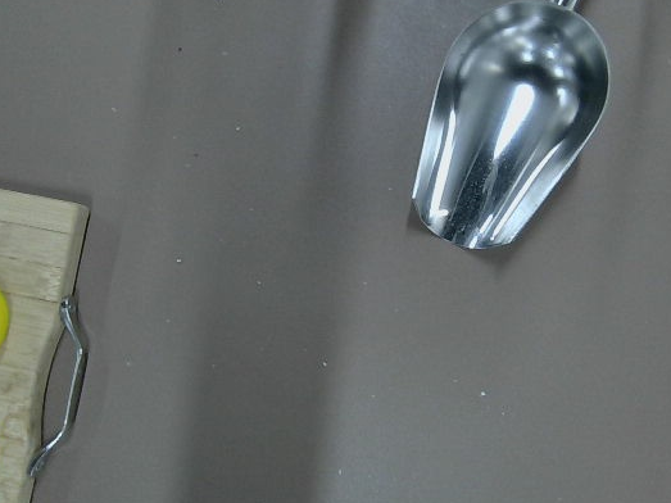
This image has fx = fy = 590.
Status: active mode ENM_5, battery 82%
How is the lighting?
Fairly dim, with bright reflections
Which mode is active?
ENM_5
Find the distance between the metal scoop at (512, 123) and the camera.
35.7cm.
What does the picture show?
A shiny metal scoop lies on a grey-brown surface, with part of a wooden board with a metal handle at the left edge.
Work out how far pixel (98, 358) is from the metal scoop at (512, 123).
30.4cm.
